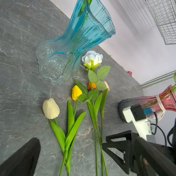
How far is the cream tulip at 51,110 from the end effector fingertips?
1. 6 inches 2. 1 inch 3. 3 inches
1. 6 inches
